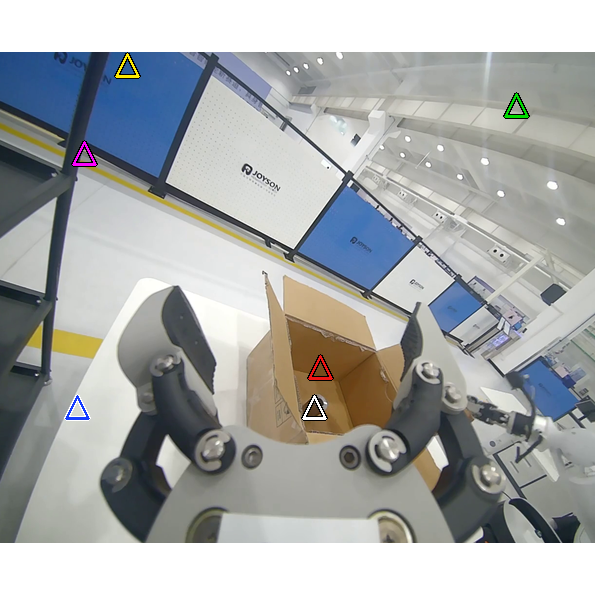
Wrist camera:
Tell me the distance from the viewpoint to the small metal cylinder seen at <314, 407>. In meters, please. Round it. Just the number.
0.5
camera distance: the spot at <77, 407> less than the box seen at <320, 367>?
Yep.
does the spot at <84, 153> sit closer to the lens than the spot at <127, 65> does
Nope.
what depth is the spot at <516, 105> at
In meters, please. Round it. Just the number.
3.6
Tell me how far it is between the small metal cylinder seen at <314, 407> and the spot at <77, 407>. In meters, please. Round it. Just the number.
0.4
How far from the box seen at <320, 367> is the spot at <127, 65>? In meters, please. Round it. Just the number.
2.4
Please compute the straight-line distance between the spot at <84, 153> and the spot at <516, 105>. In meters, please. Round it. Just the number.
6.5
